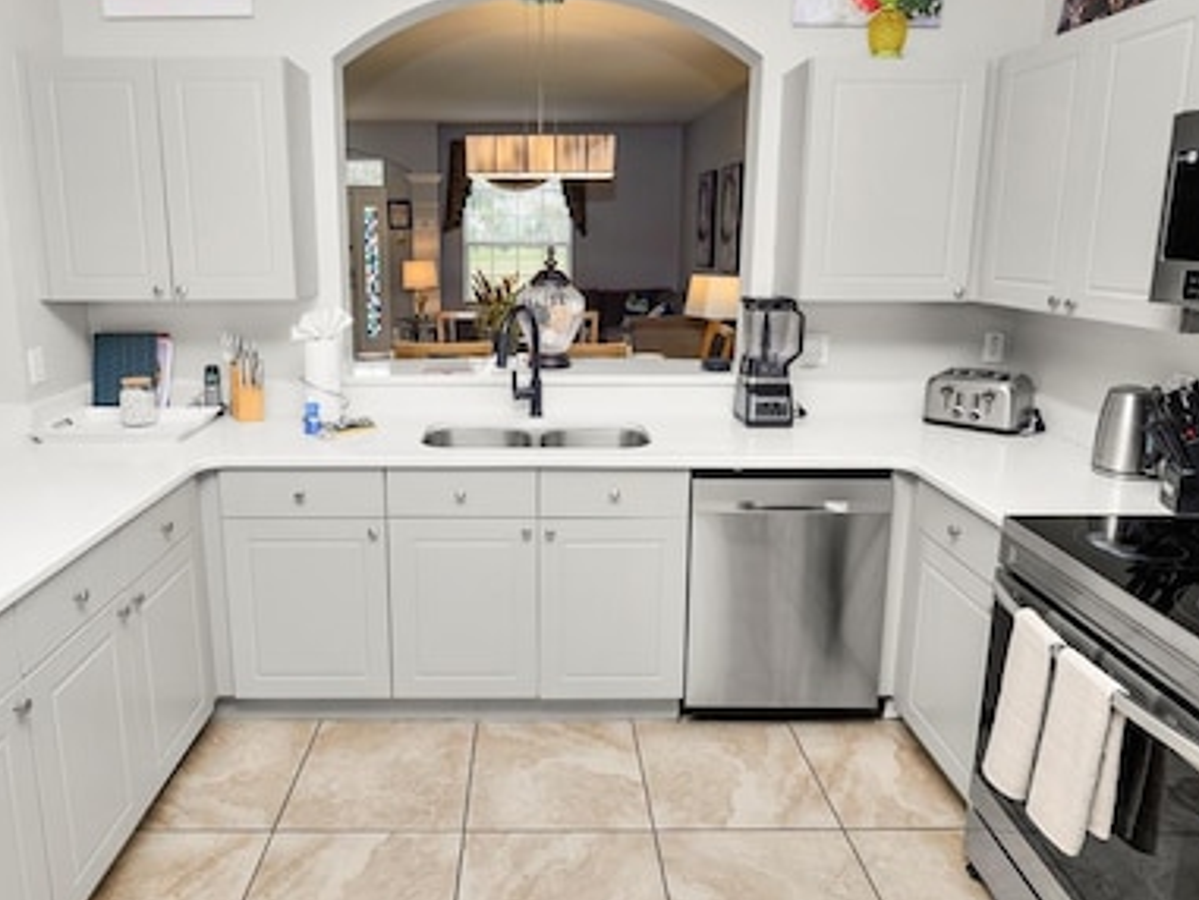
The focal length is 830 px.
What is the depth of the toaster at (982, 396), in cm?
271.7
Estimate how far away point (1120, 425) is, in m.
2.215
